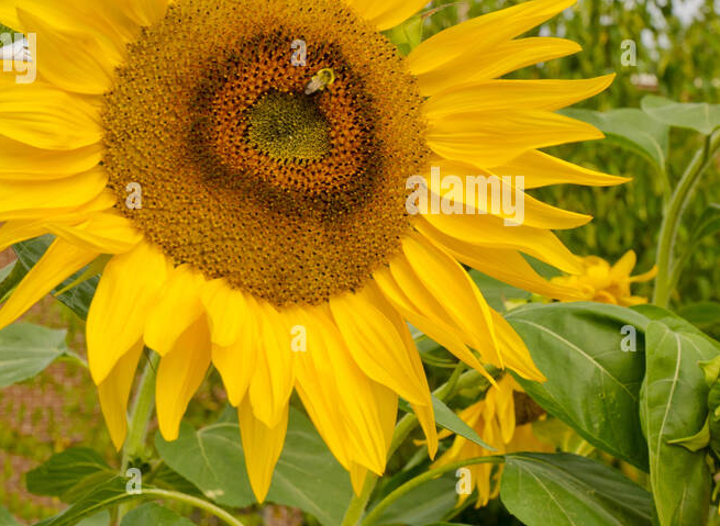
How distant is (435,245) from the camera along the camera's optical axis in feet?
2.20

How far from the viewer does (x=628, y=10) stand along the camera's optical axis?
14.2 ft

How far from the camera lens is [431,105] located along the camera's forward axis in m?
0.68

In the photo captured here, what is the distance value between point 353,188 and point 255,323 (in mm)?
98

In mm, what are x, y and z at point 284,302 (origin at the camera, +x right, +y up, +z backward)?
(-40, -21, -659)

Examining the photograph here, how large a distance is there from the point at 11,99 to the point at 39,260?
0.28 feet

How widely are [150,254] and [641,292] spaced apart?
51.1 inches

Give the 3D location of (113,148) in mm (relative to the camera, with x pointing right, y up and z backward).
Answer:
(-123, 58, -633)

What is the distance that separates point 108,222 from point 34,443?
4240mm

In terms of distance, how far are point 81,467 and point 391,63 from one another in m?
0.63

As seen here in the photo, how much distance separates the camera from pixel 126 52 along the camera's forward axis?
25.1 inches

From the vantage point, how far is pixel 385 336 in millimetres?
658

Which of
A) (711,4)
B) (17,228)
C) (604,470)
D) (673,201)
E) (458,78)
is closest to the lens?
(17,228)

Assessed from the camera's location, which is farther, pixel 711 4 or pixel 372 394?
pixel 711 4

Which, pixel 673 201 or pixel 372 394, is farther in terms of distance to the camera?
pixel 673 201

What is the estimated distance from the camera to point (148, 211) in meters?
0.64

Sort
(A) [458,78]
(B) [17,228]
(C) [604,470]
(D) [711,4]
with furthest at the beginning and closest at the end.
(D) [711,4], (C) [604,470], (A) [458,78], (B) [17,228]

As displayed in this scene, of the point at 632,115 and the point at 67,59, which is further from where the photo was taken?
the point at 632,115

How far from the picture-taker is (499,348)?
640mm

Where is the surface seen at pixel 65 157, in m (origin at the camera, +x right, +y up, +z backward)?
(-0.14, 0.05, -0.61)

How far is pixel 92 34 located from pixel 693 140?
12.0 feet

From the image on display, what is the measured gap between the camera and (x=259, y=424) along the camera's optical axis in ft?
2.10

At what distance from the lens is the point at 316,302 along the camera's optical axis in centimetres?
67
